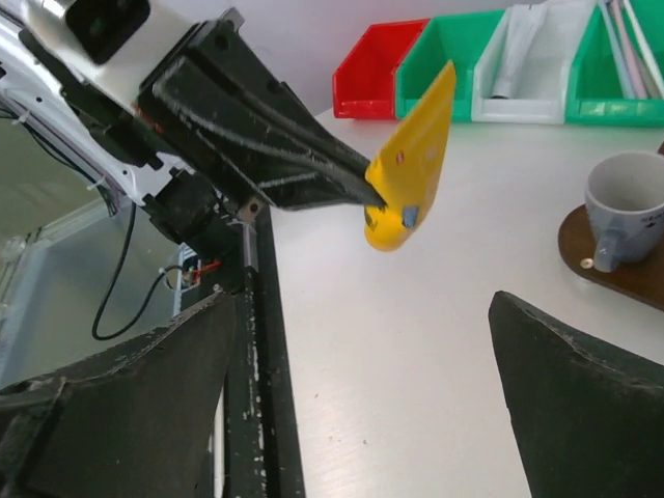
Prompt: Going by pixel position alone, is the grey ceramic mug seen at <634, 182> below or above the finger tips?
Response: above

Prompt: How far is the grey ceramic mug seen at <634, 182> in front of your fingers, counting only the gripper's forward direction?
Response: 20.3 centimetres

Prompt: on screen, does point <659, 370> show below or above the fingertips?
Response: below

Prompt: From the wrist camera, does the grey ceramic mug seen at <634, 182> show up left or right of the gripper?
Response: right

